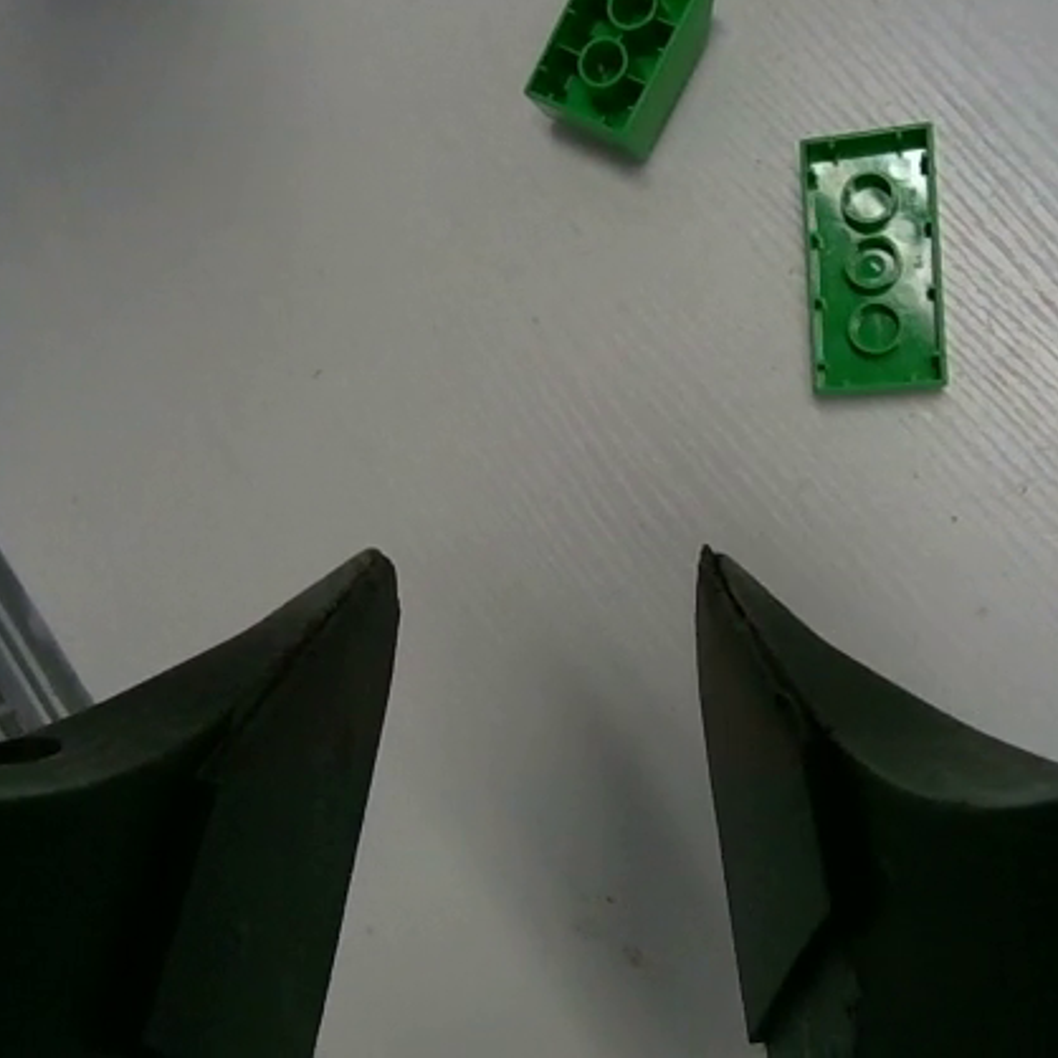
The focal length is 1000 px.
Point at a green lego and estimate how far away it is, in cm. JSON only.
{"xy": [613, 72], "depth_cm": 26.4}
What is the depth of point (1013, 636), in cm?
24.2
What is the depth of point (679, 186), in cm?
26.9
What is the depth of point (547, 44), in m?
0.26
